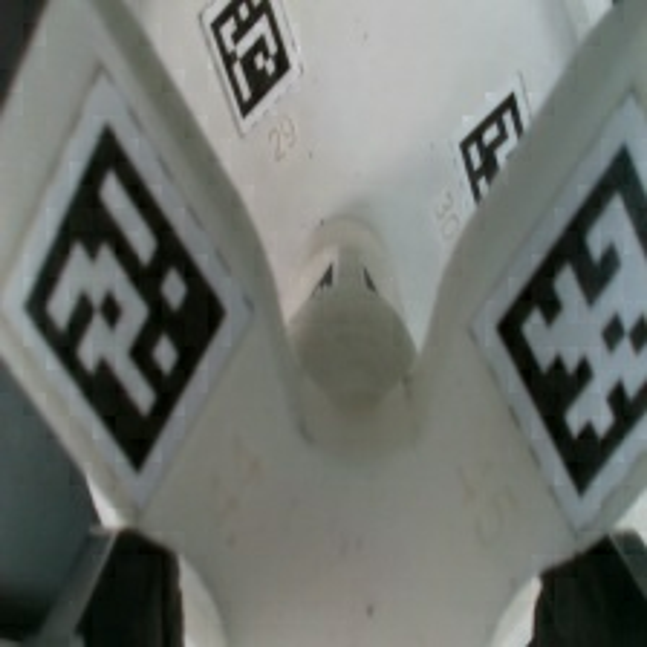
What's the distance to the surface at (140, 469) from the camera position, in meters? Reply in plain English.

Along the camera's viewing axis, the surface at (140, 469) is 0.060m out.

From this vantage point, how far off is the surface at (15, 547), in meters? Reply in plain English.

Measured from the camera, the surface at (15, 547) is 0.198m away.

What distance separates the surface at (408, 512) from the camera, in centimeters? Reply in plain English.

In camera coordinates, the surface at (408, 512) has a depth of 6.2cm.

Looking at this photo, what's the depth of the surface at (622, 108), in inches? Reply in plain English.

From the viewpoint of this photo, the surface at (622, 108) is 2.2in away.

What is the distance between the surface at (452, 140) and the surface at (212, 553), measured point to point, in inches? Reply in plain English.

Taking depth into account, the surface at (452, 140) and the surface at (212, 553) are 5.0in apart.

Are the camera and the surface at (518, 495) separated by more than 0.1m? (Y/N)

N

